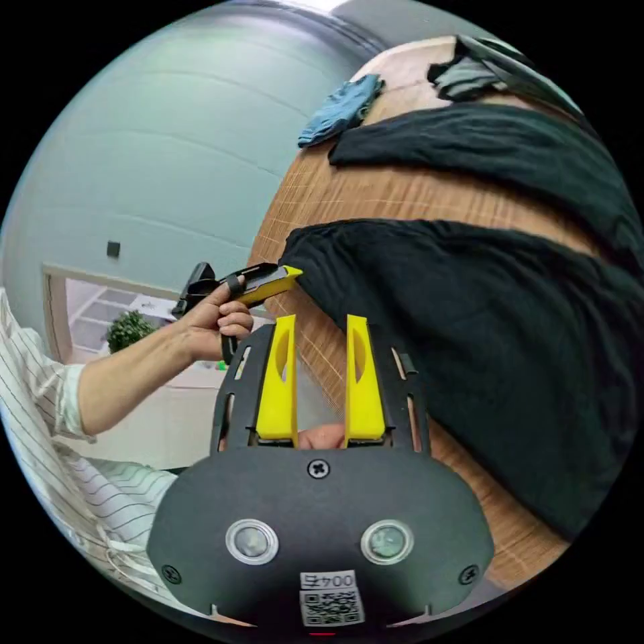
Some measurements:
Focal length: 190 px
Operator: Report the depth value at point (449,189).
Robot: It's roughly 17.0 cm from the lens.
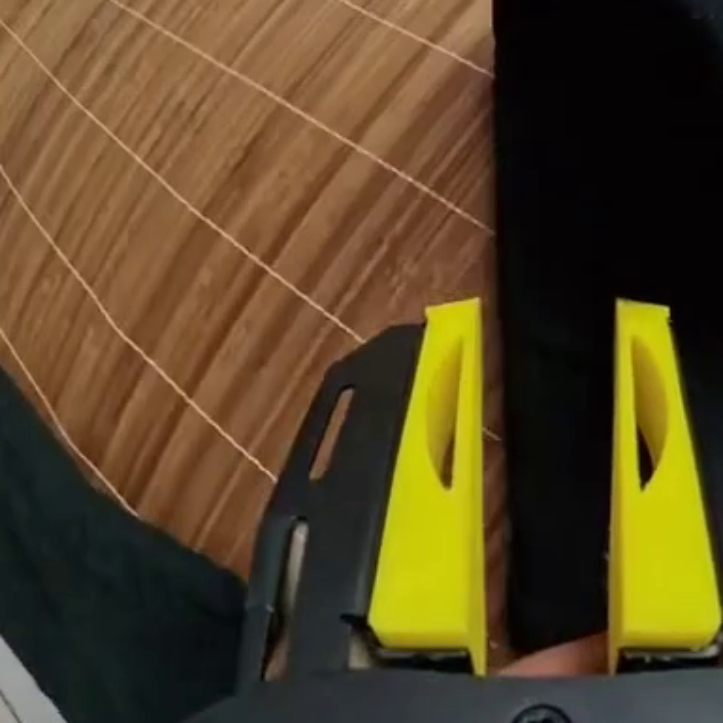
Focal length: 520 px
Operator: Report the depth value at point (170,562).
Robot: It's roughly 21.3 cm from the lens.
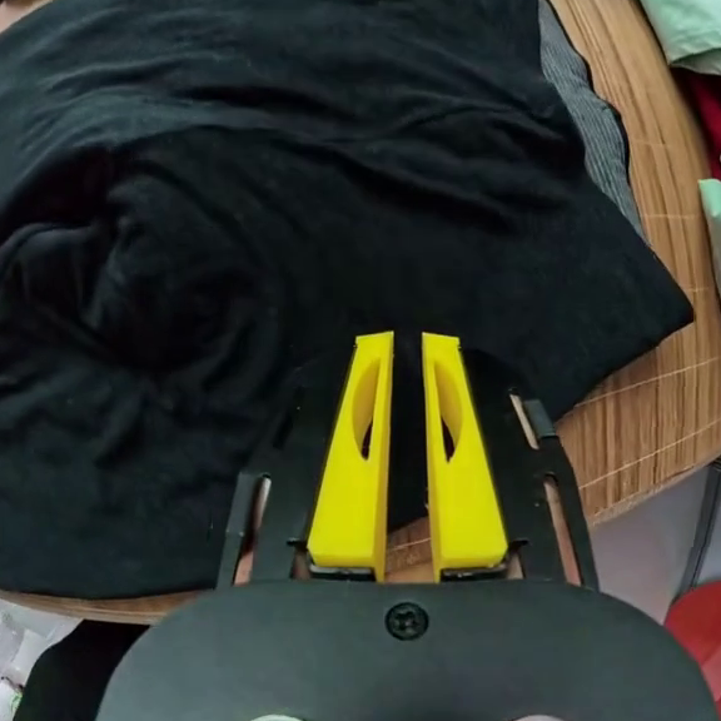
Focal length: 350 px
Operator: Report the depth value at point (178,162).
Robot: It's roughly 17.6 cm from the lens.
